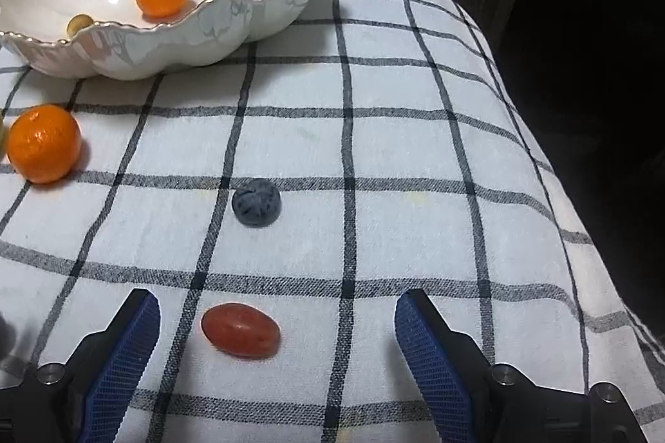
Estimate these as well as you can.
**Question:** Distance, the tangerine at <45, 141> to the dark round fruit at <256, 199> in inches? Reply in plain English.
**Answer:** As the crow flies, the tangerine at <45, 141> to the dark round fruit at <256, 199> is 4.5 inches.

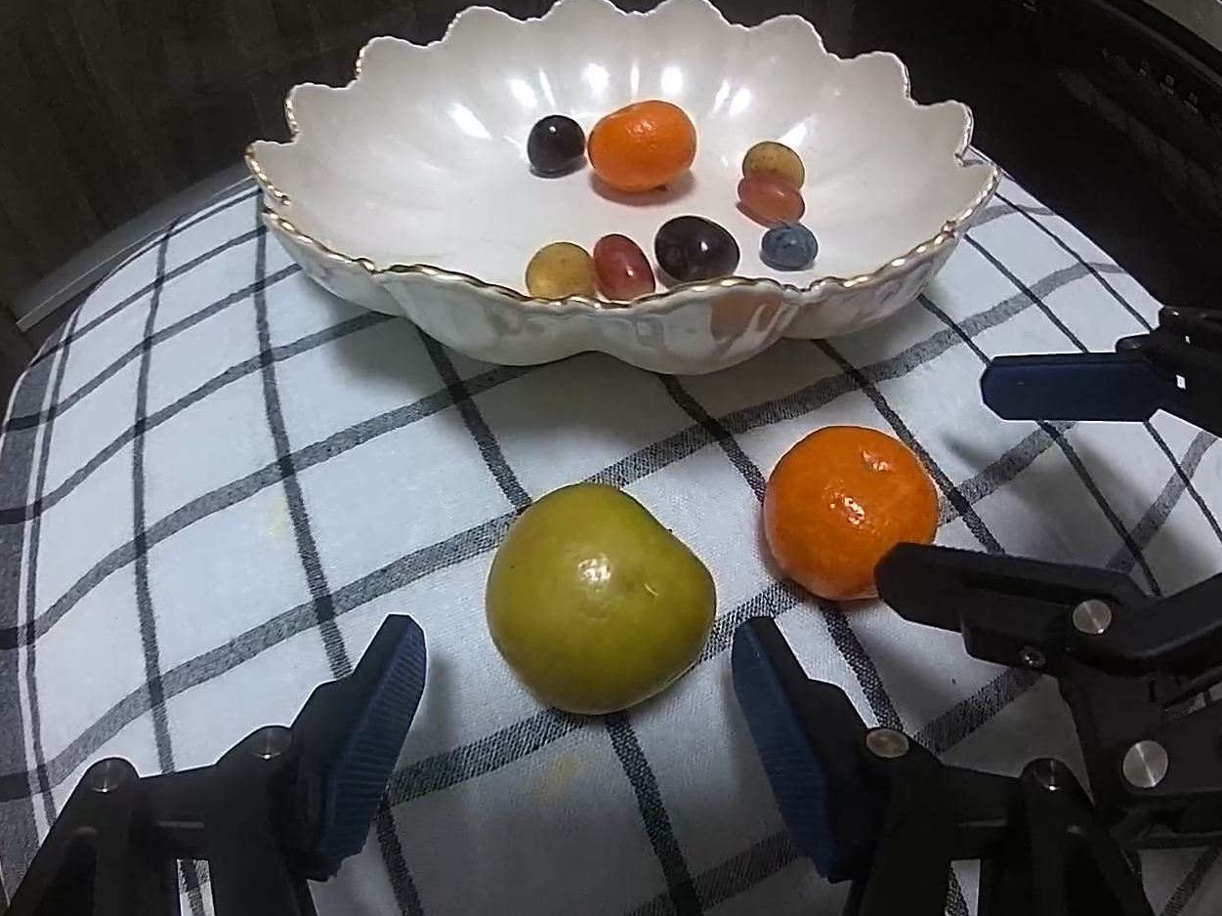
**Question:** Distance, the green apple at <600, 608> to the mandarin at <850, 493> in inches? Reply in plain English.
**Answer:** As the crow flies, the green apple at <600, 608> to the mandarin at <850, 493> is 2.5 inches.

